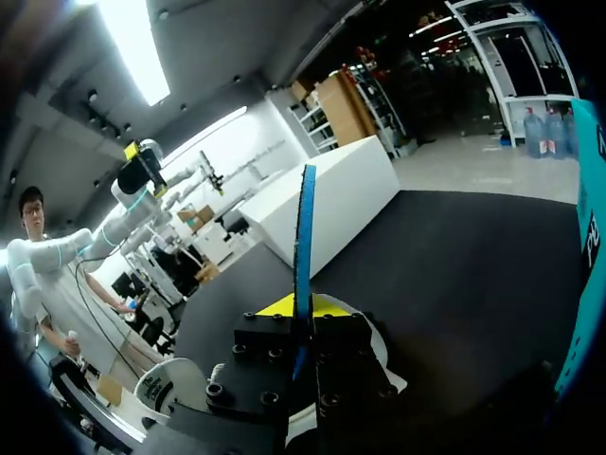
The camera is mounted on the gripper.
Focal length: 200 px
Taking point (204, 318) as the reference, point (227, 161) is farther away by 3.86 metres.
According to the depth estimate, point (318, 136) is 4.71 metres from the camera.
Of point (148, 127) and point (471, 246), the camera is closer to point (471, 246).
